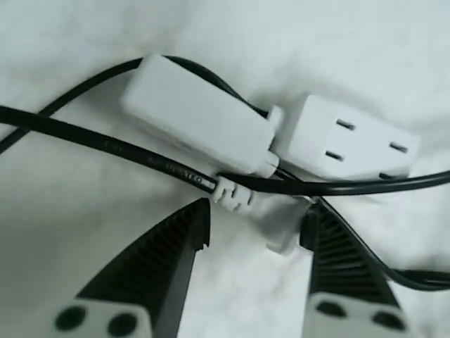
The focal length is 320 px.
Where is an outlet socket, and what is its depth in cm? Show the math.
Location: (347, 141)
Opposite edges: (284, 121), (408, 171)
Size in the image = sqrt((408 - 284)^2 + (171 - 121)^2) = 134 px
True size: about 4.9 cm
Depth = focal length * true size / size in the image = 320 * 4.9 / 134 = 11.7 cm
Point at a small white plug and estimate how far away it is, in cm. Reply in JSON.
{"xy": [277, 227], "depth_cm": 13.5}
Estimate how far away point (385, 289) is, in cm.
8.3
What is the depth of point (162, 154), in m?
0.13
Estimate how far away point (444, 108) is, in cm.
14.0
